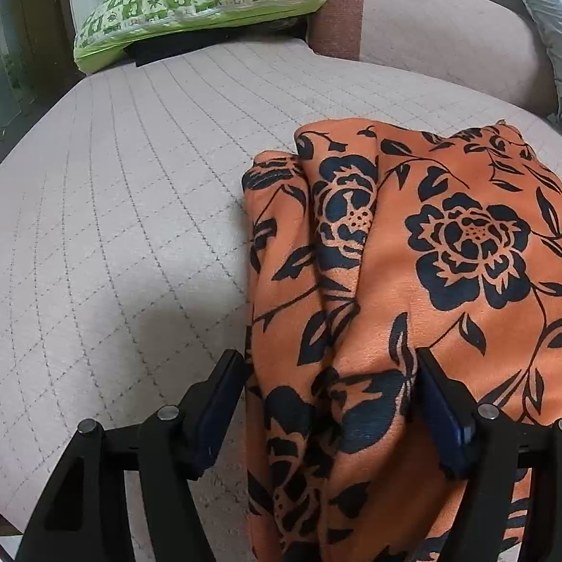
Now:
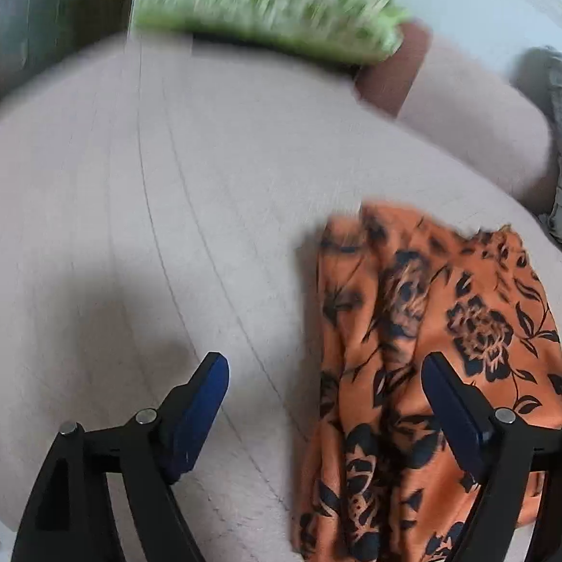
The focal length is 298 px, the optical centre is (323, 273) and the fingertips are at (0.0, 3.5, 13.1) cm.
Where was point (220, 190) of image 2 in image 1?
[157, 174]
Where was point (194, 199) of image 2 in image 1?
[133, 190]
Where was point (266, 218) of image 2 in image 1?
[203, 183]
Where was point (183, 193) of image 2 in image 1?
[125, 188]
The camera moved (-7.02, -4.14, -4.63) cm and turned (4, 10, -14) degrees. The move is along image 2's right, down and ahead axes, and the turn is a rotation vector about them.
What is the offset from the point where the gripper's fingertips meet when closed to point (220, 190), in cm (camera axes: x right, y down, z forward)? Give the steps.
In image 1: (157, 174)
Lens distortion: too large to triangulate
Estimated depth ~ 23.3 cm
Right of the camera ~ -8.7 cm
Down from the camera ~ -7.0 cm
Offset = (right, down, depth) - fingertips = (-8.7, -7.0, 23.3) - (0.0, 3.5, 13.1) = (-8.7, -10.5, 10.2) cm
Between the fingers? no
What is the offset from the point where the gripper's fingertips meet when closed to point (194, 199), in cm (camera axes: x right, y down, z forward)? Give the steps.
In image 1: (133, 190)
Lens distortion: too large to triangulate
Estimated depth ~ 21.7 cm
Right of the camera ~ -10.3 cm
Down from the camera ~ -5.9 cm
Offset = (right, down, depth) - fingertips = (-10.3, -5.9, 21.7) - (0.0, 3.5, 13.1) = (-10.3, -9.4, 8.6) cm
Between the fingers? no
